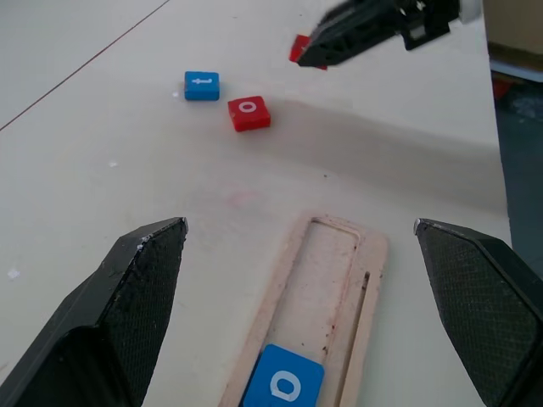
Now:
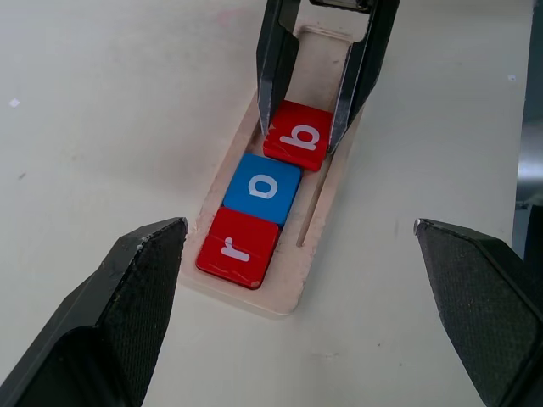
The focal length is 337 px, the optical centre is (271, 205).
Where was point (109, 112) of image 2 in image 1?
hidden
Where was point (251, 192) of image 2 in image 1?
[273, 394]
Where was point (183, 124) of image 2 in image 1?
[200, 303]
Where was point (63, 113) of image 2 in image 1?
[74, 280]
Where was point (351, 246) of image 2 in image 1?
out of view
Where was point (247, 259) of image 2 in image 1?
out of view
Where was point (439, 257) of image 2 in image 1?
on the gripper
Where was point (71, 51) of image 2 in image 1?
[93, 213]
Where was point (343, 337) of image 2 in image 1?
out of view
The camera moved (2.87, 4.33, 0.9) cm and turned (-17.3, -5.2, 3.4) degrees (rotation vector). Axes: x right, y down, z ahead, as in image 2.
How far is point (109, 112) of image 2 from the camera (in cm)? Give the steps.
Same point in image 1: hidden, so can't triangulate
Estimated depth ≈ 19.1 cm
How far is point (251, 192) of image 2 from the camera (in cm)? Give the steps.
Same point in image 1: (273, 394)
Lens distortion: small
With the camera's turn undone = (273, 394) rotated by (17.3, 5.2, -3.4) degrees = (309, 276)
Disparity in y = 276 - 192 = 84 px
Pixels from centre = 276 - 205 = 71 px
Depth = (focal length × move down - pixels from centre × move ahead) / disparity = (337 × 4.33 - 71 × 0.9) / 84 = (1459.21 - 63.9) / 84 = 1395.31 / 84 = 16.6 cm
